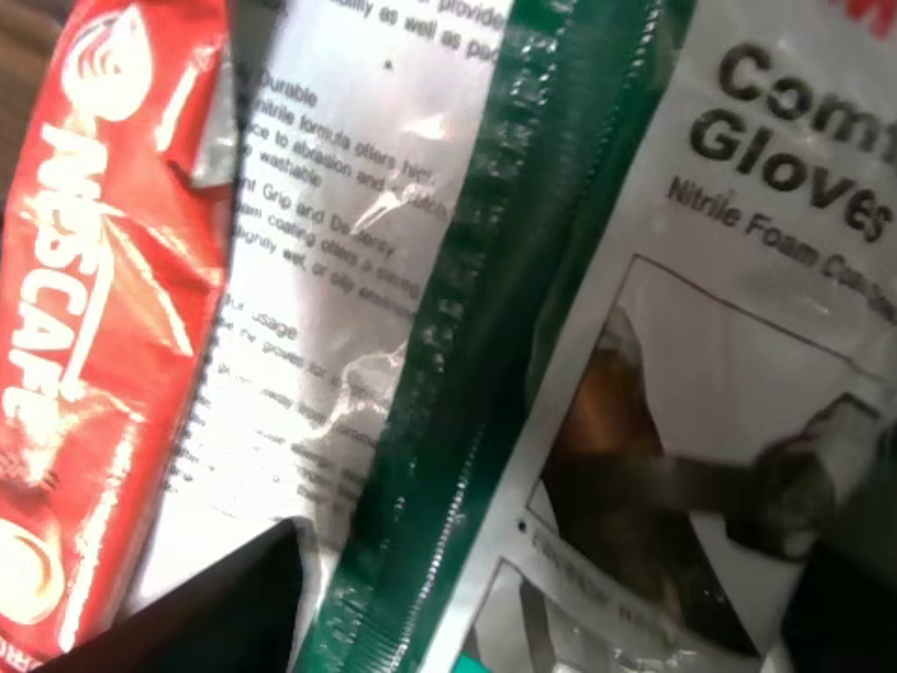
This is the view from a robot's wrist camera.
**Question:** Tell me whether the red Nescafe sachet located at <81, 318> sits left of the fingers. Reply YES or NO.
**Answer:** YES

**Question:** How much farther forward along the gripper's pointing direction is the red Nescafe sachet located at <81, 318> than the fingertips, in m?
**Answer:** 0.009 m

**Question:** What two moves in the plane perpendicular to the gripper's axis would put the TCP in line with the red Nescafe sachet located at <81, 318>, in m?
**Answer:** left by 0.065 m, up by 0.036 m

